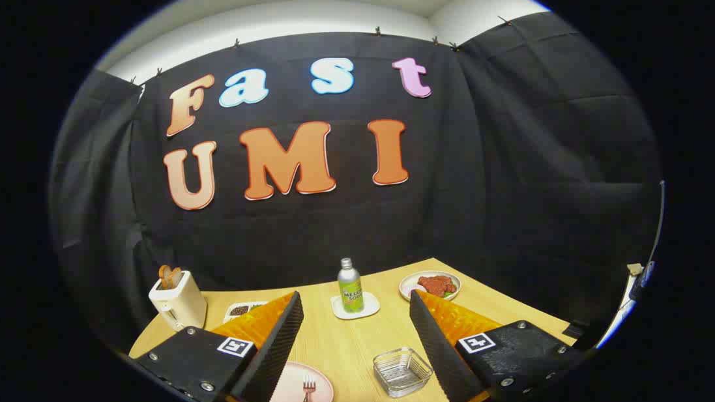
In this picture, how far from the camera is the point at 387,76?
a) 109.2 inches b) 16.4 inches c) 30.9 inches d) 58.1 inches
c
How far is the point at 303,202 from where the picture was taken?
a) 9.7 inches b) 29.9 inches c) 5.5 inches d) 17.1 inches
b
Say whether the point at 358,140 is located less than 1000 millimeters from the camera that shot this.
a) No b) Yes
b
